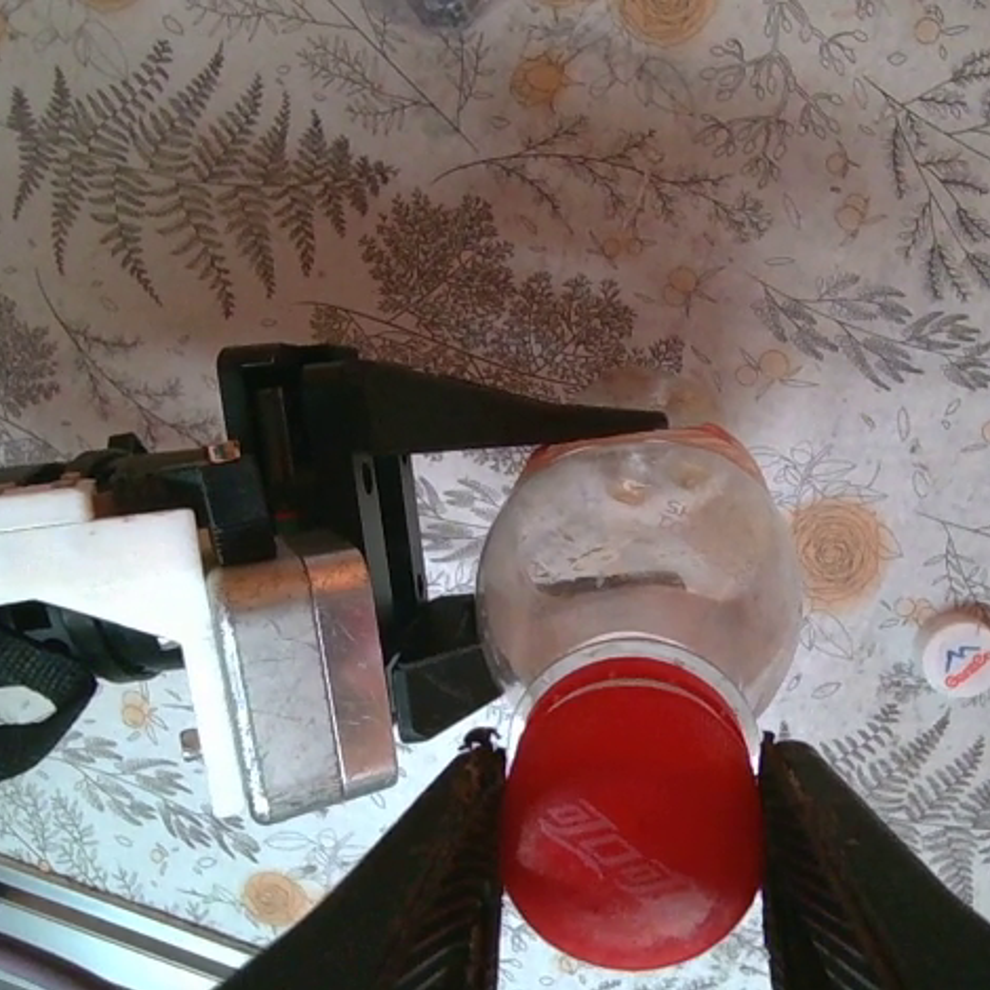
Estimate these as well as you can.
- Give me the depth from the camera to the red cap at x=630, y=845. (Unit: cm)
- 8.4 cm
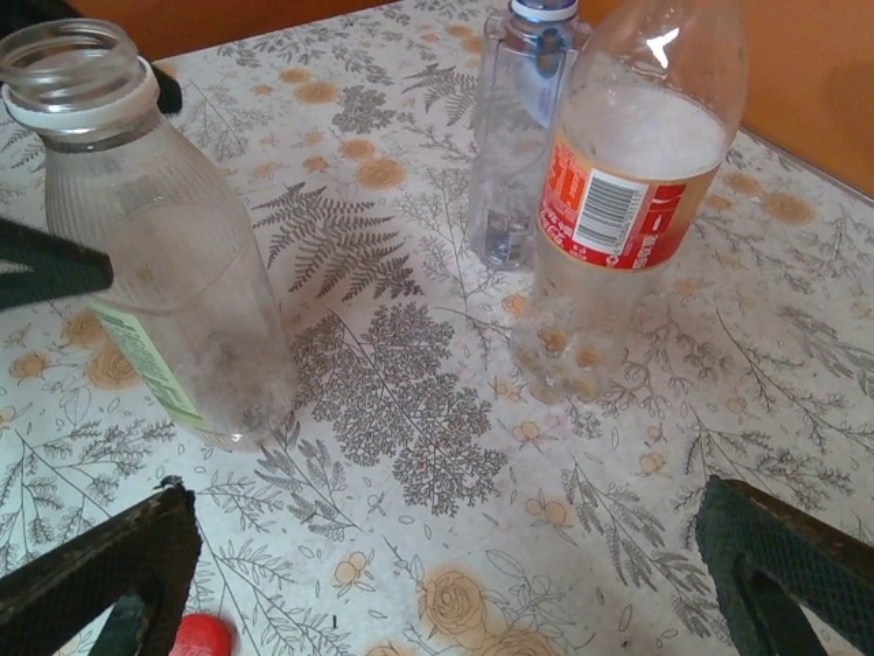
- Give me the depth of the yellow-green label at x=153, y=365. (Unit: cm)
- 22.0 cm
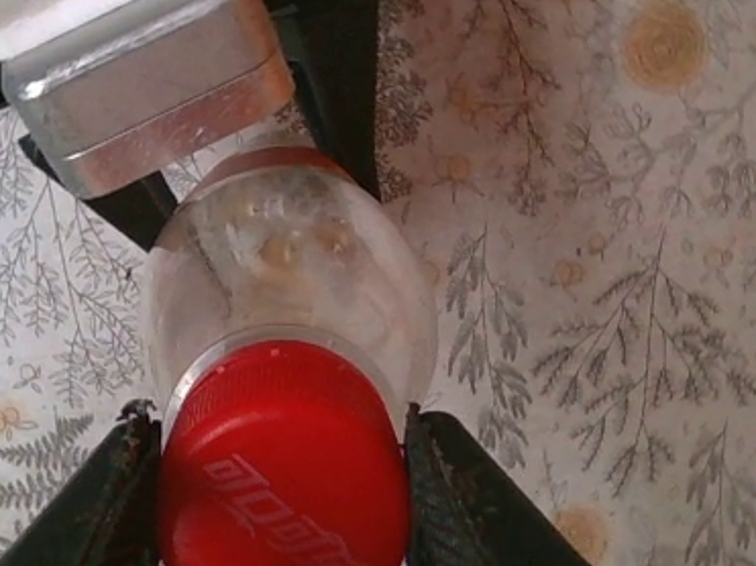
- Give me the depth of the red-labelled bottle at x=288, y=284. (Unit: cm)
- 11.9 cm
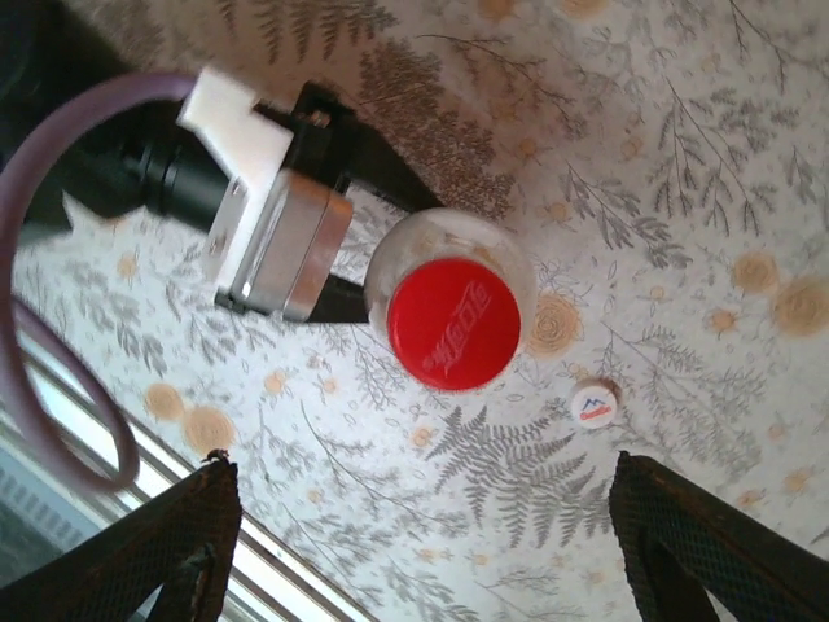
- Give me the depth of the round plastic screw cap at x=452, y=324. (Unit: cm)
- 11.8 cm
